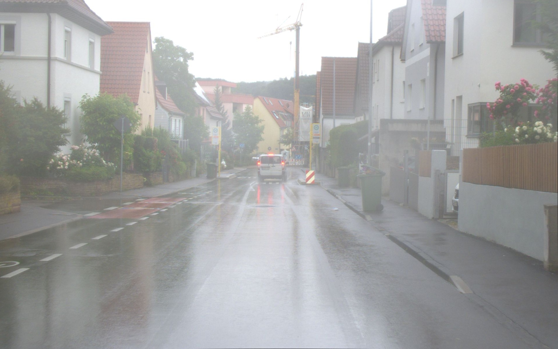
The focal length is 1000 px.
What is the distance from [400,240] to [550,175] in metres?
5.55

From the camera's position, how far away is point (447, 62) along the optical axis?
1567 inches

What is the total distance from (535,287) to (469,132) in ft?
70.2

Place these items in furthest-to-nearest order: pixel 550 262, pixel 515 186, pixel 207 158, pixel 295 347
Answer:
pixel 207 158 → pixel 515 186 → pixel 550 262 → pixel 295 347

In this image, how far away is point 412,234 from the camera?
65.5 ft

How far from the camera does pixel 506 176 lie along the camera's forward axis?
1660cm

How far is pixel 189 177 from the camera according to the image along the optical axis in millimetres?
62471

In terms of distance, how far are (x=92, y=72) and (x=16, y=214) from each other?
2015 centimetres

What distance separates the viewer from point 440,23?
4006cm

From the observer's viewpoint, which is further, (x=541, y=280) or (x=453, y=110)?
(x=453, y=110)

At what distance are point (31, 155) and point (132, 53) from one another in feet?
82.3

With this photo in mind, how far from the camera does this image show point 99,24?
4280cm

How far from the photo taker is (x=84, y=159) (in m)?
37.5

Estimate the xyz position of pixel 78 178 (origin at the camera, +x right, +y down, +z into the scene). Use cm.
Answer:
(-720, 28, 3597)

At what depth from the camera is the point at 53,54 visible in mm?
38478

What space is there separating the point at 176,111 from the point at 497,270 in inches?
2458

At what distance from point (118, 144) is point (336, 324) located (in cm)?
3356

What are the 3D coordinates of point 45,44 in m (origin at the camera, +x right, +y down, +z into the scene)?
(-8.95, -4.84, 38.46)

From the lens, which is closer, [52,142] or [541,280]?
[541,280]

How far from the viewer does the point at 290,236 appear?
57560 mm

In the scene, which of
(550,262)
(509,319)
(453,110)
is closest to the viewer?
(509,319)

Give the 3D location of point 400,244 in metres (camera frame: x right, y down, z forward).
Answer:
(2.24, 1.32, 18.02)

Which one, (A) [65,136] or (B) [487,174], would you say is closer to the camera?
(B) [487,174]
